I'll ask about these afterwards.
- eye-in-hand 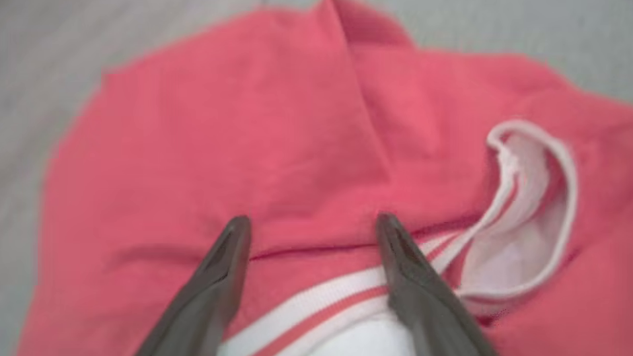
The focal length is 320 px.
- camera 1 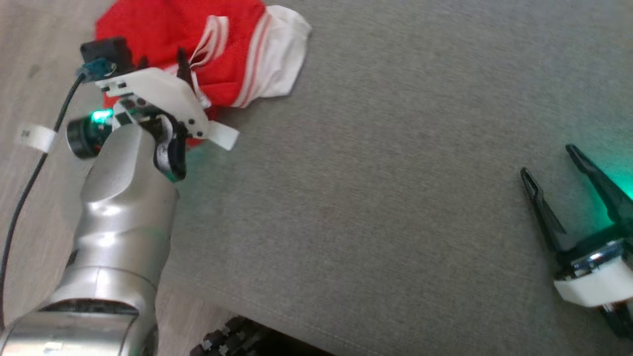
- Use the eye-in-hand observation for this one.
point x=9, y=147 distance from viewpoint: 67.6 centimetres
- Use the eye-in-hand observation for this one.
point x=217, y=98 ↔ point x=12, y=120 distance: 89.3 centimetres
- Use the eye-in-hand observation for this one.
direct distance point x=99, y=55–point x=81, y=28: 14.2 centimetres
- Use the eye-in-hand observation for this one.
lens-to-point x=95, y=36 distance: 85.5 centimetres
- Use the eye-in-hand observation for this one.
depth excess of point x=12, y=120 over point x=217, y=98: 59.0 centimetres
